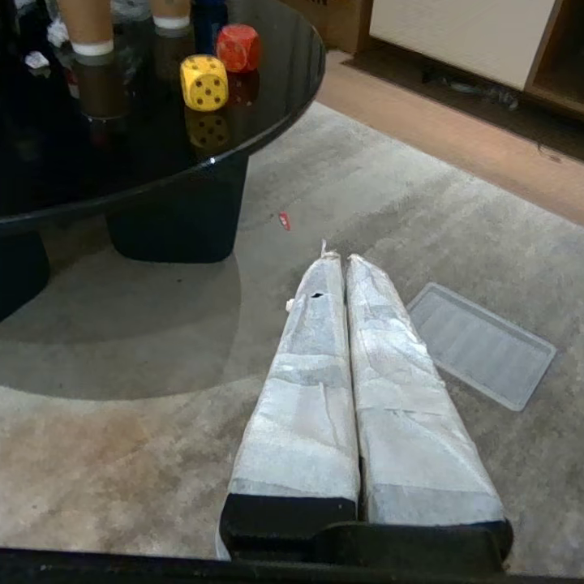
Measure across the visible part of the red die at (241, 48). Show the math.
Actual span: about 6.1 cm
Edge pixels: (216, 48), (259, 48)
Apparent span = 259 - 216 = 43 px
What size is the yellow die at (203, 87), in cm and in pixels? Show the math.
Actual span: about 6.7 cm
Edge pixels: (203, 54), (203, 111)
Apparent span = 111 - 54 = 57 px
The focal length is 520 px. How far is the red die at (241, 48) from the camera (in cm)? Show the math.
Distance from the camera = focal length * actual span / apparent span = 520 * 6.1 / 43 = 73.8 cm
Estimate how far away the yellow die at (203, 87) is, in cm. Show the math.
Distance from the camera = focal length * actual span / apparent span = 520 * 6.7 / 57 = 61.1 cm
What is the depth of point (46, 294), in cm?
101.6
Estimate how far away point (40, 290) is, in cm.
101.5
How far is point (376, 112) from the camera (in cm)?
163.7
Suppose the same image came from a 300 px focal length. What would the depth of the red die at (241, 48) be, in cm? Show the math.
Distance from the camera = focal length * actual span / apparent span = 300 * 6.1 / 43 = 42.6 cm
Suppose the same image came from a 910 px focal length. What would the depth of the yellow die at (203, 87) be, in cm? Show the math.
Distance from the camera = focal length * actual span / apparent span = 910 * 6.7 / 57 = 107.0 cm
